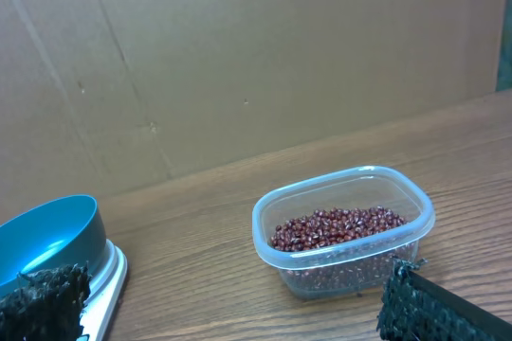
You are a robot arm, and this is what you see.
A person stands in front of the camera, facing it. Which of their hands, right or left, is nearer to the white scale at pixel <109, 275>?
right
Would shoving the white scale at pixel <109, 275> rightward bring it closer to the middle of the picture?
yes
